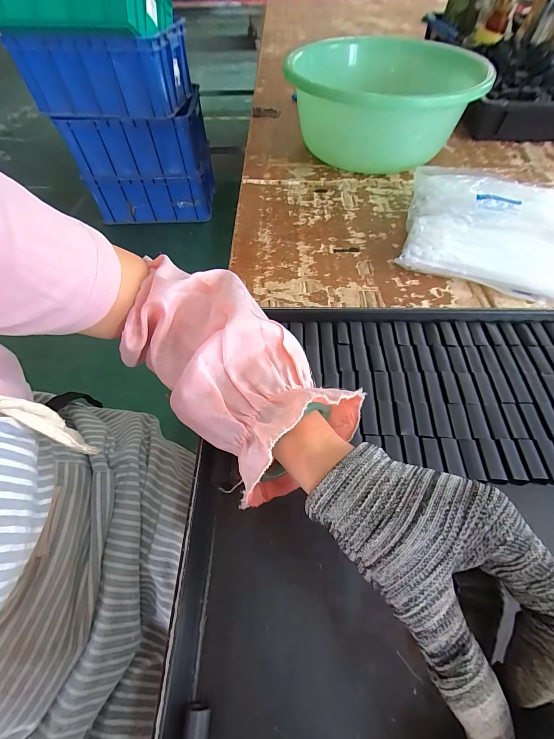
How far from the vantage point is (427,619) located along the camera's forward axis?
127 millimetres

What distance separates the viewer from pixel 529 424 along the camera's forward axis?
0.867ft

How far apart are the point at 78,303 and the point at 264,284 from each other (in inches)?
9.00

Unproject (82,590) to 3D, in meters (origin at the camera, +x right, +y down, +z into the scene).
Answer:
(-0.177, 0.201, 0.292)

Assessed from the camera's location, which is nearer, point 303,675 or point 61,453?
point 303,675

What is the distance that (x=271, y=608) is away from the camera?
211 mm

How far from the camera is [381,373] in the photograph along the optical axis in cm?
29.6

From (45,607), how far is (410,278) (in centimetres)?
48.4

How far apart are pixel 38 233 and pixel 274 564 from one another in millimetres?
254

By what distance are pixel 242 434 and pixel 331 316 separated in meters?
0.183

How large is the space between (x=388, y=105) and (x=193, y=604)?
1.940 feet

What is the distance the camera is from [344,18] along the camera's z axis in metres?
1.225

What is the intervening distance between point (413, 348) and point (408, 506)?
0.205 meters

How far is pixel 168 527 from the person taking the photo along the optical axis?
327 mm

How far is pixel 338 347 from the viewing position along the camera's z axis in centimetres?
31.4

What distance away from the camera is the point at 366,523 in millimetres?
143

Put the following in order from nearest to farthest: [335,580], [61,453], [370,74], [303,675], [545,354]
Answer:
[303,675]
[335,580]
[545,354]
[61,453]
[370,74]

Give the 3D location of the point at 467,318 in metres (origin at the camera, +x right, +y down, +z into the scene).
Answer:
(0.197, -0.052, 0.332)

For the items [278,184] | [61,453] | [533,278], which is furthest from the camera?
[278,184]

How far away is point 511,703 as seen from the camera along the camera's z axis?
0.405ft

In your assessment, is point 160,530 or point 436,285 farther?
point 436,285

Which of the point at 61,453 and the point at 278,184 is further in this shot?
the point at 278,184

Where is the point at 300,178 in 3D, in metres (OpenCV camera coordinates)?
(0.039, -0.323, 0.544)
